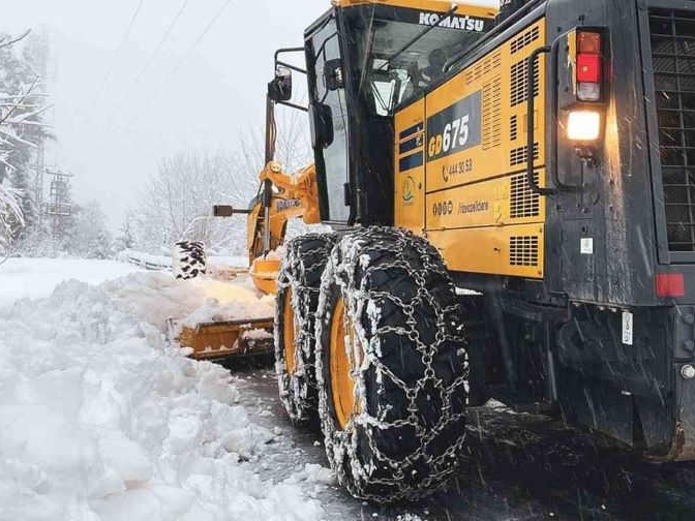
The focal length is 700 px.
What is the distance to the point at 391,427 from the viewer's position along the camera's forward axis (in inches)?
125

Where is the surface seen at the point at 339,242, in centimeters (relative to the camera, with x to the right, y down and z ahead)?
(-4, -10, 396)

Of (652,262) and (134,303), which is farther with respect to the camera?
(134,303)

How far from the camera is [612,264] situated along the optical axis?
9.03ft

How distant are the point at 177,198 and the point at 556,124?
38.7 metres

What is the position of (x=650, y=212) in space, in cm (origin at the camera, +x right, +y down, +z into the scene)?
(117, -19, 267)

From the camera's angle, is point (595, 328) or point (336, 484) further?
point (336, 484)

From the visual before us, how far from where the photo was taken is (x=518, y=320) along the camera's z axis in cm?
375

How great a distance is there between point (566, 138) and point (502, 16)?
1820mm

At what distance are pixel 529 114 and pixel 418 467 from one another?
168 centimetres

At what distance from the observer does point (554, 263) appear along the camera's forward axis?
3.09 metres

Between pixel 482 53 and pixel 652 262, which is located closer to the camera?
pixel 652 262

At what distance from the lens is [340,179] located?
5526 mm

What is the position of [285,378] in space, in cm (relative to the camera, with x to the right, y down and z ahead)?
(-45, 88, 521)

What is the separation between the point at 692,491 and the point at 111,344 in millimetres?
3914

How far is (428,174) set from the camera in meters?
4.37

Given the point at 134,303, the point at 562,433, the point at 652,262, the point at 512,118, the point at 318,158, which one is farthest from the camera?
the point at 134,303

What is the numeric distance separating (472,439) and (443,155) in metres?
1.94

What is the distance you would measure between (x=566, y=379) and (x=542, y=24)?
5.48 ft

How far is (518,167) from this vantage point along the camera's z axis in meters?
3.36

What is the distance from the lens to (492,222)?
3.61 meters

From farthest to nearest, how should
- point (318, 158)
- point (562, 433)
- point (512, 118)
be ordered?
point (318, 158), point (562, 433), point (512, 118)

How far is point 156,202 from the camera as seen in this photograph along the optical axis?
4271 centimetres
